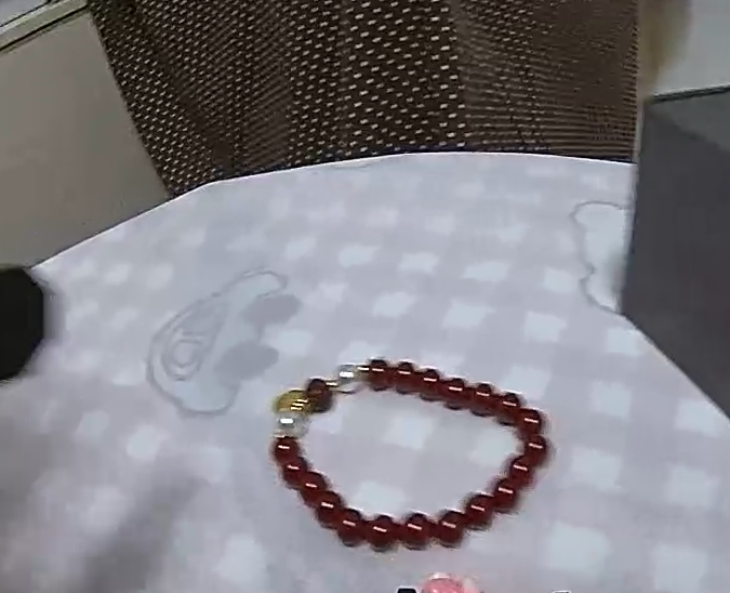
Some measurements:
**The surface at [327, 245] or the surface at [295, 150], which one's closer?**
surface at [327, 245]

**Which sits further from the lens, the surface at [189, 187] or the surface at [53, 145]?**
surface at [189, 187]

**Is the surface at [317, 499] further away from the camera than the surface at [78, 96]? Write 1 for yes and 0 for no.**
0

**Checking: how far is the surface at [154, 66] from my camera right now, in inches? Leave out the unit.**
31.7

